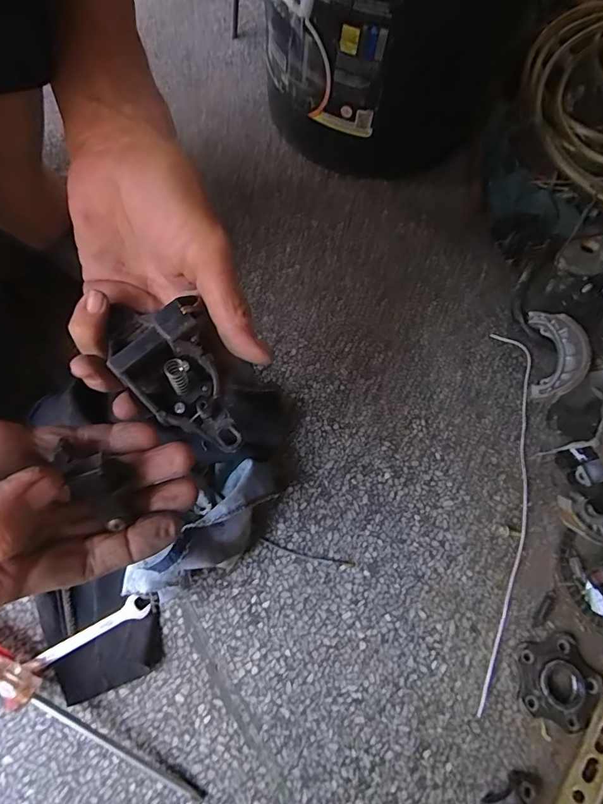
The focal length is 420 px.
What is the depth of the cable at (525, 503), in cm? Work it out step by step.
Edges: (498, 333), (483, 713)
Actual size parallel to the image plane ≈ 35.2 cm
Size in pixels = √((498 − 483)² + (713 − 333)²) = 380 px
Depth = focal length × actual size / size in pixels = 420 × 35.2 / 380 = 38.9 cm
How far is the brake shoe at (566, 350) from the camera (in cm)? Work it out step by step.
Edges: (554, 313), (554, 401)
Actual size parallel to the image plane ≈ 9.0 cm
Size in pixels = 401 − 313 = 88 px
Depth = focal length × actual size / size in pixels = 420 × 9.0 / 88 = 43.0 cm
